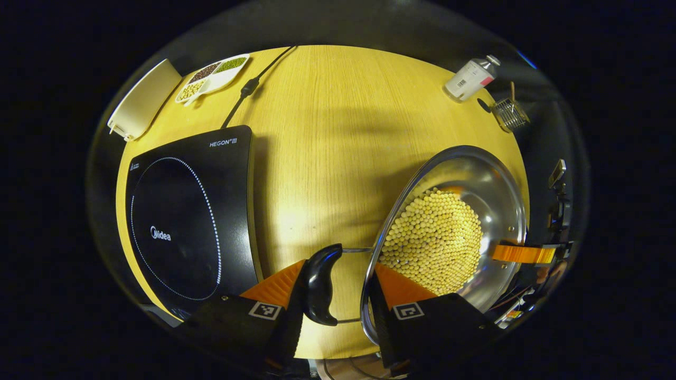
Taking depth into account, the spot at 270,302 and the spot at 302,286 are 0.035 m apart.
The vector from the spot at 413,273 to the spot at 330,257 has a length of 0.115 m.
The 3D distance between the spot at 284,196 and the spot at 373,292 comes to 0.132 m.
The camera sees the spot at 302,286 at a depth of 0.107 m.
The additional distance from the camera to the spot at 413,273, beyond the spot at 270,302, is 0.088 m.
